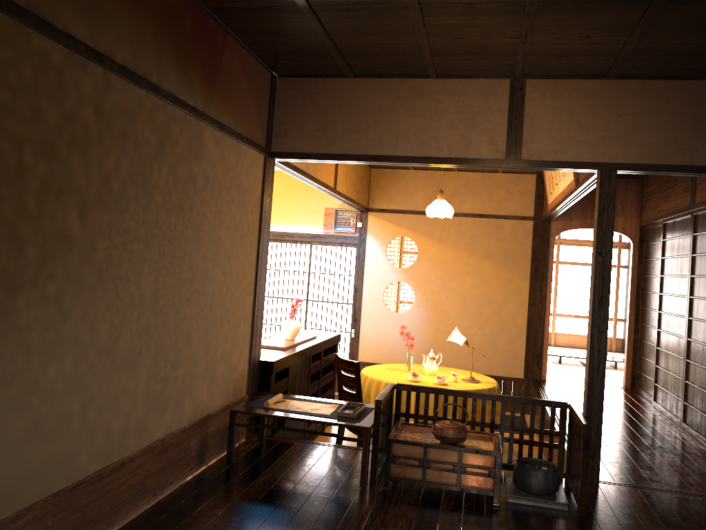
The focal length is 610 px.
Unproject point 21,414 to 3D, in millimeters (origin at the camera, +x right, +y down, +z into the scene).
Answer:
(-1174, 592, 2165)

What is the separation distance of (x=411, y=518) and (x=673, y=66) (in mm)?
3025

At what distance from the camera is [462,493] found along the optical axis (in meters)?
3.54

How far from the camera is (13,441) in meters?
2.13

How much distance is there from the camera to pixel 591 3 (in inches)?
116

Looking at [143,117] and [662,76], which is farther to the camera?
[662,76]

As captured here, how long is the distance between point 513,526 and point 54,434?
2.23m

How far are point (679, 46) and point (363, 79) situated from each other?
1965 millimetres

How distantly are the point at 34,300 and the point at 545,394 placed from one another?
589 cm

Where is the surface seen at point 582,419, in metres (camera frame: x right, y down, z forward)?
(1.29, 0.97, 3.45)

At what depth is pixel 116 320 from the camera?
2.69 m

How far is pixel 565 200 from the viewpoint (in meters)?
5.58

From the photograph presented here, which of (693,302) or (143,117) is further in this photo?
(693,302)

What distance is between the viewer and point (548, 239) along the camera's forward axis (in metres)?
7.72

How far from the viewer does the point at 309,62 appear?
409 cm

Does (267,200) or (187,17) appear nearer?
(187,17)

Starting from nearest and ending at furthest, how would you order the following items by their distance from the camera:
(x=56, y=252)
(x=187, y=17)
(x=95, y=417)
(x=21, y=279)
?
(x=21, y=279) → (x=56, y=252) → (x=95, y=417) → (x=187, y=17)

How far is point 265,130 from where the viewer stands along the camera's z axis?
4.32 meters

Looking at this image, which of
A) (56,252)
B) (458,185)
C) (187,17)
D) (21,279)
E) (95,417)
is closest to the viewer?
(21,279)

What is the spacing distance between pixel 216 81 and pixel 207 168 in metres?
0.50

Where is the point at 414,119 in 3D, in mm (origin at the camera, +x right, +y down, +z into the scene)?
(426, -880, 4220)

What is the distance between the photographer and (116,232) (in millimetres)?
2656

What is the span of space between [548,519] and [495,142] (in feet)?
7.60
